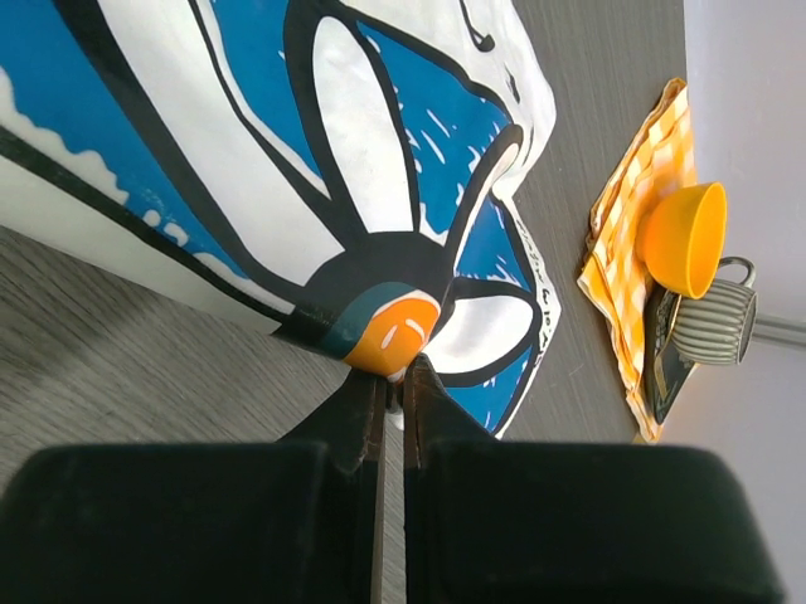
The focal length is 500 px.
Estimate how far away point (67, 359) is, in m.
0.163
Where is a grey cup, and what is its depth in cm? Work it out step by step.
Pixel: (712, 330)
Endpoints: (681, 299), (755, 320)
Span in the image = sqrt((755 - 681)^2 + (320 - 299)^2) = 77 px
Real span ≈ 8.3 cm
Depth = focal length * real span / span in the image = 500 * 8.3 / 77 = 53.9 cm
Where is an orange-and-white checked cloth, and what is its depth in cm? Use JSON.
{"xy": [656, 166], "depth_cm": 47.5}
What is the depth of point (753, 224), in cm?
62.9
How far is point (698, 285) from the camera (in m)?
0.488
